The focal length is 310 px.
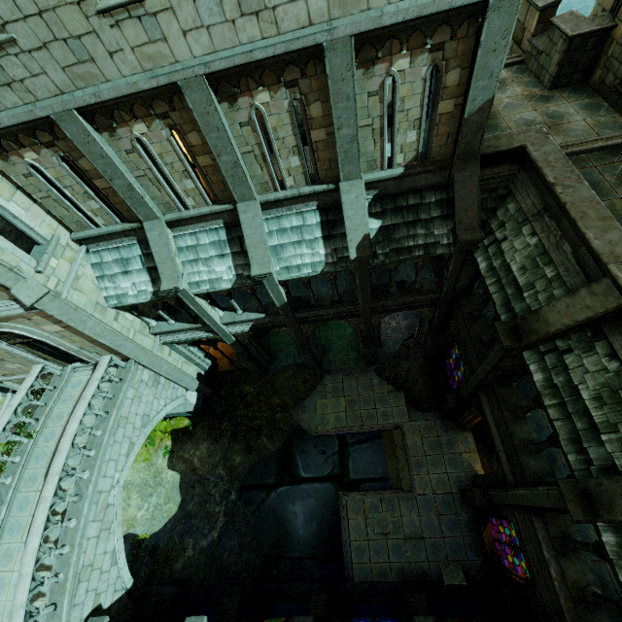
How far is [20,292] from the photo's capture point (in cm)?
876

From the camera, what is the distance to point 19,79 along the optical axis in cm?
659

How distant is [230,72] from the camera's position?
6.77 meters

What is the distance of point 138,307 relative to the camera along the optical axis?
13516mm

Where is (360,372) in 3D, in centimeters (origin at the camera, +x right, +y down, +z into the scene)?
(277, 349, 1758)

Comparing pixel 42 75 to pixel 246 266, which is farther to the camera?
pixel 246 266

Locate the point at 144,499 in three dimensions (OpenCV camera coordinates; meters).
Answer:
(-8.77, 9.89, 16.36)

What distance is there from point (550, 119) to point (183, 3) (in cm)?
1066

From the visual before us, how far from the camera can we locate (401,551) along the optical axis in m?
13.4

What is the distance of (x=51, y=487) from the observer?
927 cm

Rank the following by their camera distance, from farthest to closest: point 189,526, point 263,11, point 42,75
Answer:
1. point 189,526
2. point 42,75
3. point 263,11

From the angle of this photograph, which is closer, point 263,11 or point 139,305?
point 263,11

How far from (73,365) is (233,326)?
711 centimetres

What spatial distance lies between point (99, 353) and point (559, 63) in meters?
19.1

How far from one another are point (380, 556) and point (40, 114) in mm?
18786

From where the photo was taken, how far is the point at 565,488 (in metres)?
5.96

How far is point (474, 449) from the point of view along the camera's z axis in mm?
14695

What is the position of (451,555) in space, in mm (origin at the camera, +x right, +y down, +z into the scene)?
(5867, 10211, 12992)

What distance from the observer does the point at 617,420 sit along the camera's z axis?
20.4ft

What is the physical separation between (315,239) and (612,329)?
7.78 meters

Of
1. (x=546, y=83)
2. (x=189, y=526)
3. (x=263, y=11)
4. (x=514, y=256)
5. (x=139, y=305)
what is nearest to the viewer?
(x=263, y=11)

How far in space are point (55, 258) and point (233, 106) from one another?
7.58 m

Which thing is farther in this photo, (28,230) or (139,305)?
(139,305)
